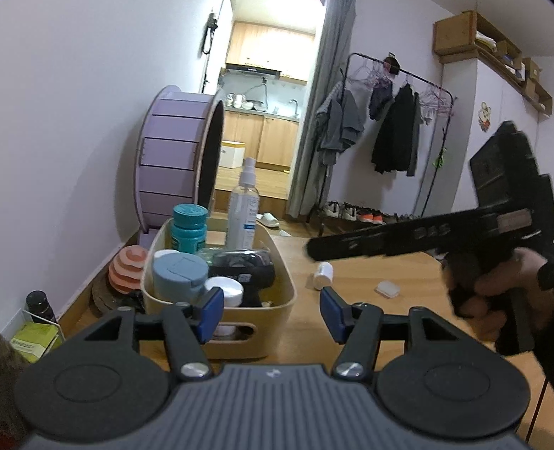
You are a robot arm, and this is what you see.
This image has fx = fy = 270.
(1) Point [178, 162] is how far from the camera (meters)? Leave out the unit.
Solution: 0.979
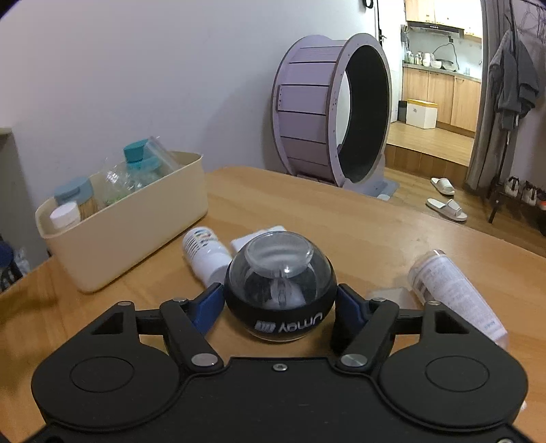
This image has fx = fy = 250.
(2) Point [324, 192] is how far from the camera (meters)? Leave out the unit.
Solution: 0.330
